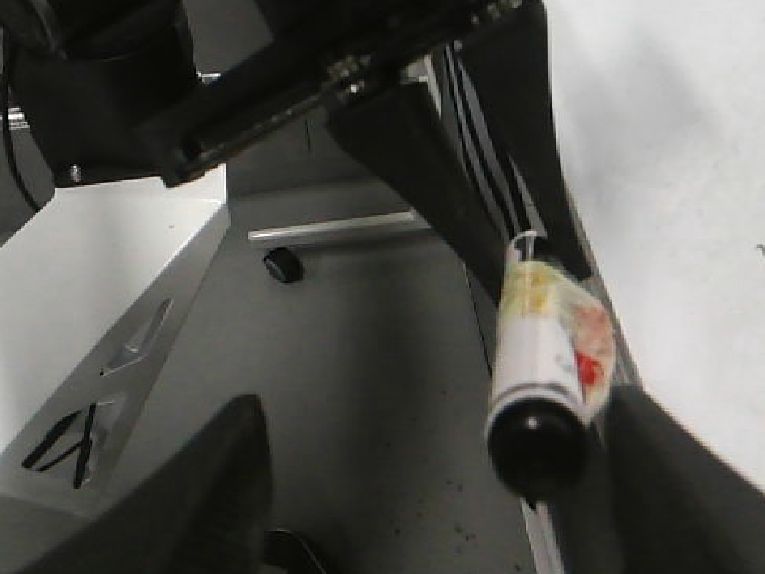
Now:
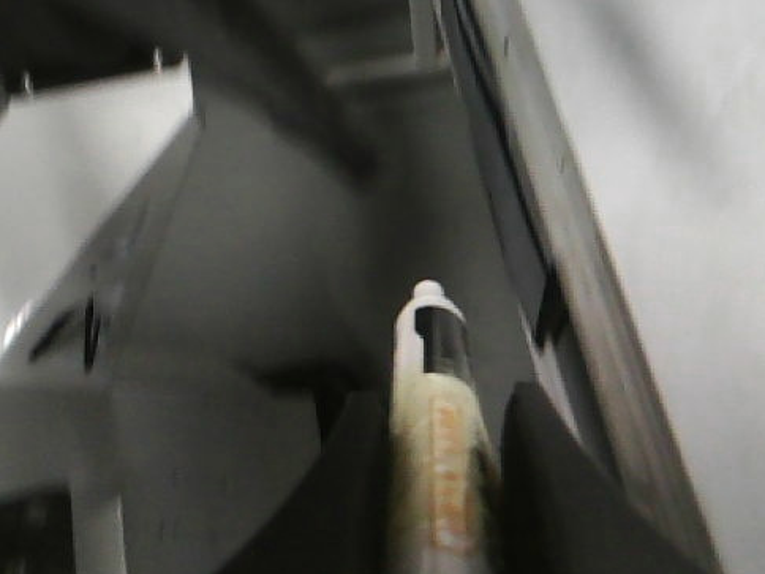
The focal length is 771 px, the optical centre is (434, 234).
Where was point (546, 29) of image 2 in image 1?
[554, 132]
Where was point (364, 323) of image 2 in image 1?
[347, 483]
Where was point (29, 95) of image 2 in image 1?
[74, 189]
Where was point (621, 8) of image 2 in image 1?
[621, 111]
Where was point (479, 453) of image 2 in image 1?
on the gripper
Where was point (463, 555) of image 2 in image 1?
moved
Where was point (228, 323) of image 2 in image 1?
hidden
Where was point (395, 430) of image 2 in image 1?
on the gripper
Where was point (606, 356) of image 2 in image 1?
hidden
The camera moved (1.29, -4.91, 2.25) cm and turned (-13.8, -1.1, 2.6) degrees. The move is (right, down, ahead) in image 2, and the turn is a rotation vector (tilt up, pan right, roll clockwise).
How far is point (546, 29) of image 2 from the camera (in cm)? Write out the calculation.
Match in image 1: (554, 132)
Lens distortion: small
Without the rotation = (554, 132) rotated by (13.8, 1.1, -2.6) degrees = (568, -74)
Disparity in y = -74 - 29 = -103 px
Pixels from centre = -74 - 234 = -308 px
Depth = (focal length · move down - pixels from centre · move ahead) / disparity = (771 · (-4.91) - (-308) · 2.25) / (-103) = (-3785.61 - (-693)) / (-103) = -3092.61 / (-103) = 30.0 cm
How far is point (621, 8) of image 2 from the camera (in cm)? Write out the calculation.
Match in image 1: (621, 111)
Lens distortion: small
Without the rotation = (621, 111) rotated by (13.8, 1.1, -2.6) degrees = (640, -102)
Disparity in y = -102 - 8 = -110 px
Pixels from centre = -102 - 234 = -336 px
Depth = (focal length · move down - pixels from centre · move ahead) / disparity = (771 · (-4.91) - (-336) · 2.25) / (-110) = (-3785.61 - (-756)) / (-110) = -3029.61 / (-110) = 27.5 cm
